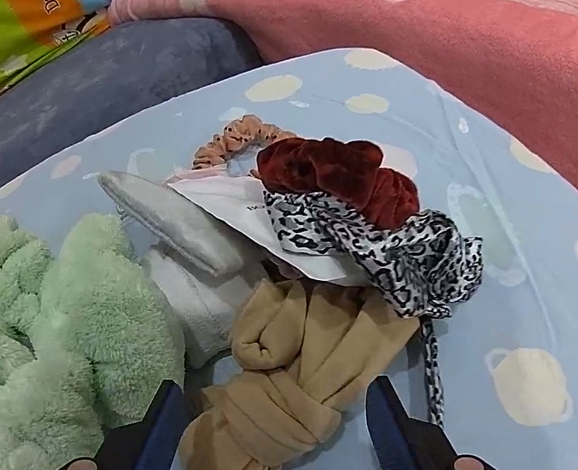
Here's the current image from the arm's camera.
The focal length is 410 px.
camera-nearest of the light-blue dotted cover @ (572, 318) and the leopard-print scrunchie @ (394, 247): the leopard-print scrunchie
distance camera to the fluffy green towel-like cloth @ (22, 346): 6 inches
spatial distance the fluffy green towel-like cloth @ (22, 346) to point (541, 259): 10 inches
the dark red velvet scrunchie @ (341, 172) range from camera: 6 inches
